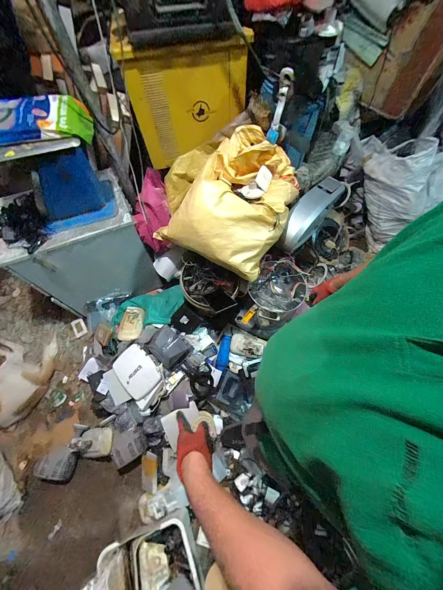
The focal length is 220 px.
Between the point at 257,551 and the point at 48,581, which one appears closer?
the point at 257,551

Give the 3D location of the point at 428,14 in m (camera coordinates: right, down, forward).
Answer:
(1.144, -1.554, 1.238)

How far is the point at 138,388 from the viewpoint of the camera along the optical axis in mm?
1093

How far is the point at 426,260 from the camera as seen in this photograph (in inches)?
8.41

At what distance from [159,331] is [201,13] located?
47.01 inches

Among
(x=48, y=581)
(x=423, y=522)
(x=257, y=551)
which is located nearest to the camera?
(x=423, y=522)

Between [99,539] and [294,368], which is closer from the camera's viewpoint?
[294,368]

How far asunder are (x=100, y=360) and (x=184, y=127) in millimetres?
1235

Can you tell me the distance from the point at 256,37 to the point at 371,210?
115.5 cm

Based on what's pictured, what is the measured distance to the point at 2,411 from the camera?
3.770ft

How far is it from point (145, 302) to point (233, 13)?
1.19m

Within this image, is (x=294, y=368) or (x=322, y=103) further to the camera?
(x=322, y=103)

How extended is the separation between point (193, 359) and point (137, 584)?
2.659 feet

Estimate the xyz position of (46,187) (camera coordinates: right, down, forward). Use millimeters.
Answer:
(-660, -407, 843)

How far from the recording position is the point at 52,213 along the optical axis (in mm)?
911

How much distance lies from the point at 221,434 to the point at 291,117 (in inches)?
60.00

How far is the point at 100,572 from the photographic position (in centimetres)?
75.4

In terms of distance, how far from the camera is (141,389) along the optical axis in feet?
3.58

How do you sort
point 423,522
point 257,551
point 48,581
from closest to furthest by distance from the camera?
point 423,522 → point 257,551 → point 48,581

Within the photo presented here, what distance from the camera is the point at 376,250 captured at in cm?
163.2

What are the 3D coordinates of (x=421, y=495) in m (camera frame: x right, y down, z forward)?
(0.128, 0.128, 0.143)

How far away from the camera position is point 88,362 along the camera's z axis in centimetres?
123.8

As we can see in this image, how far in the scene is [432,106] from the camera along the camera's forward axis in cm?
174.4
